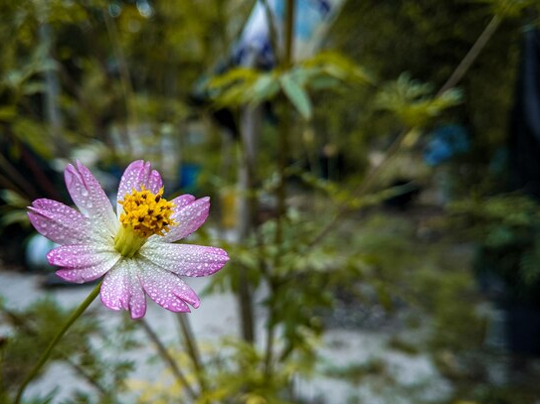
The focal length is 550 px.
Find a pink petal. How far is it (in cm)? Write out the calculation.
Location: (185, 258)
Opposite edges: (140, 252), (226, 262)
Apparent size = √((226 − 140)² + (262 − 252)²) = 87 px
True size ≈ 2.5 cm
Distance from the camera = focal length × true size / apparent size = 550 × 2.5 / 87 = 15.8 cm
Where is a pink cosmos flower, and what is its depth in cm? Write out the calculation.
Location: (127, 240)
Opposite edges: (32, 202), (213, 272)
Apparent size = √((213 − 32)² + (272 − 202)²) = 194 px
True size ≈ 5.6 cm
Distance from the camera = focal length × true size / apparent size = 550 × 5.6 / 194 = 15.9 cm
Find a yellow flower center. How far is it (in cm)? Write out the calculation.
Location: (142, 219)
Opposite edges: (118, 251), (163, 188)
Apparent size = √((163 − 118)² + (251 − 188)²) = 77 px
True size ≈ 2.3 cm
Distance from the camera = focal length × true size / apparent size = 550 × 2.3 / 77 = 16.4 cm
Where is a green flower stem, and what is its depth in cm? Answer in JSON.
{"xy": [52, 347], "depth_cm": 14.8}
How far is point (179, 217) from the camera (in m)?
0.169
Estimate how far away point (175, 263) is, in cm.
15.9
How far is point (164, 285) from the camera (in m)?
0.154
